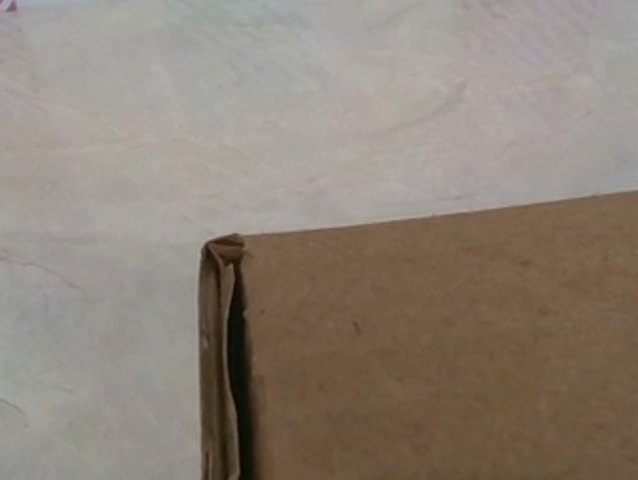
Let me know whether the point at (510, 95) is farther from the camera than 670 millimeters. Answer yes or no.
no

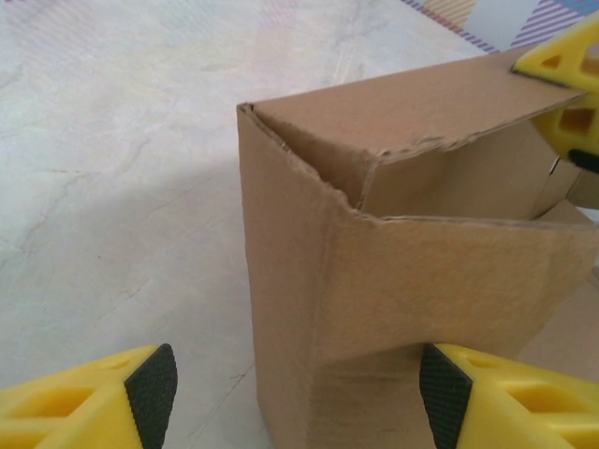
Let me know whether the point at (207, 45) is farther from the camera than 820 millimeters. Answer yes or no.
no

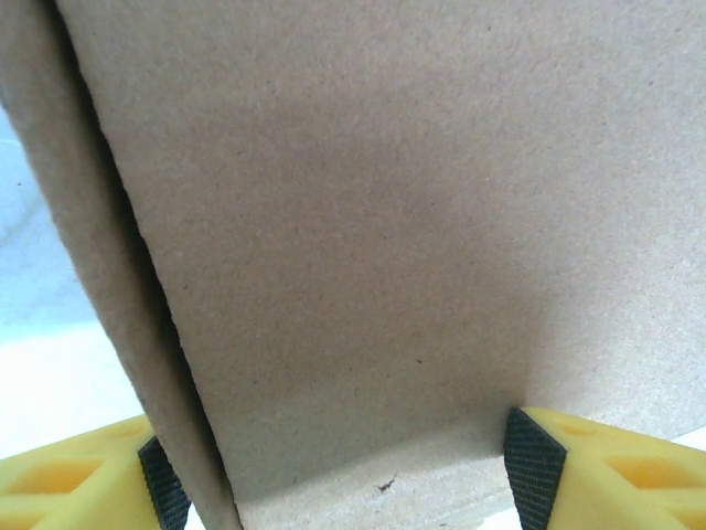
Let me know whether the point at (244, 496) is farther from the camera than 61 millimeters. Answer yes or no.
yes

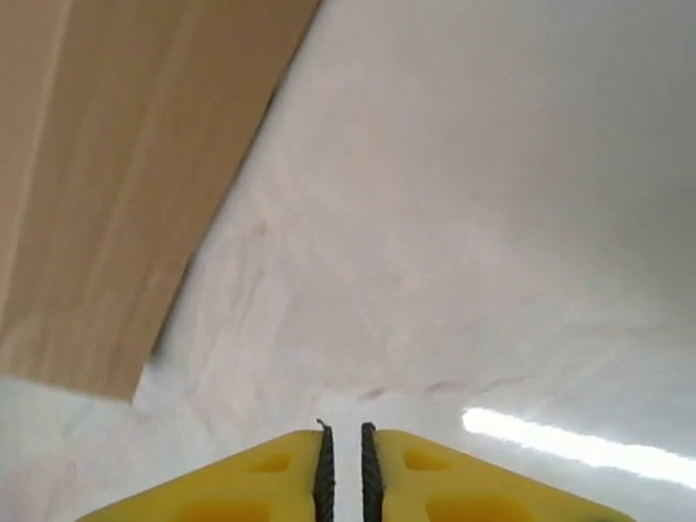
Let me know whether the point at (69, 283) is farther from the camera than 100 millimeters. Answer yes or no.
yes

